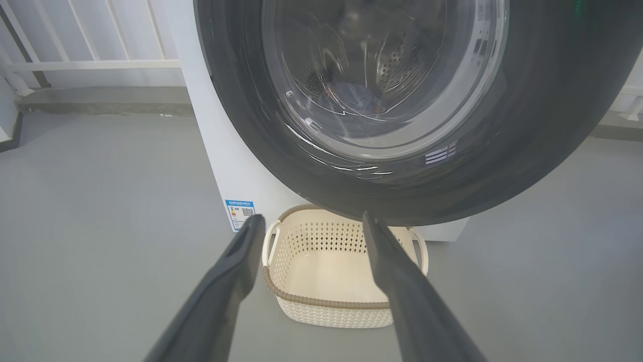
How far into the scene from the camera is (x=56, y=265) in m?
0.543

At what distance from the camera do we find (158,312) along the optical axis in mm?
473

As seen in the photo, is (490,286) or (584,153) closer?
(490,286)

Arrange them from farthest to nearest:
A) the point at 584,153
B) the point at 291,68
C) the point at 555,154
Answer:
the point at 584,153 → the point at 291,68 → the point at 555,154

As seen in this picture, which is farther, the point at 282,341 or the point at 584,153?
the point at 584,153

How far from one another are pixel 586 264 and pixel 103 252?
3.868ft

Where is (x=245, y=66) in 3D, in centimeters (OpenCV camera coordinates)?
(-11.1, -16.0, 35.3)

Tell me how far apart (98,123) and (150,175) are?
0.587 meters

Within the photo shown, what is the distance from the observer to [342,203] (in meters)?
0.396

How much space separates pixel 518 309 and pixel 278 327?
48.0 cm

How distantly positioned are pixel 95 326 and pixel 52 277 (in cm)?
19.8

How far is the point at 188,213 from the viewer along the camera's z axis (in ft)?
2.251

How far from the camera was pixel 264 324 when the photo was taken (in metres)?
0.460

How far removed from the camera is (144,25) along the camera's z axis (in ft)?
3.229

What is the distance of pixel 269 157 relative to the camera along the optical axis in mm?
416

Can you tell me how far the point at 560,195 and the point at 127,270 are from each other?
125.4 cm

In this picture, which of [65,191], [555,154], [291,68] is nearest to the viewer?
[555,154]

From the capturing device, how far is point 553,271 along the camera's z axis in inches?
21.46

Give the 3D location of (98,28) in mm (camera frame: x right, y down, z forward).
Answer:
(-956, -632, 986)

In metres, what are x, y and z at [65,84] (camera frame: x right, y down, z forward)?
(-1.299, -0.464, 1.164)

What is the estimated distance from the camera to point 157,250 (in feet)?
1.933

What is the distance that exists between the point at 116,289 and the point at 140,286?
0.051 metres

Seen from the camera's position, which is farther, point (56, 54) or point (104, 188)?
point (56, 54)
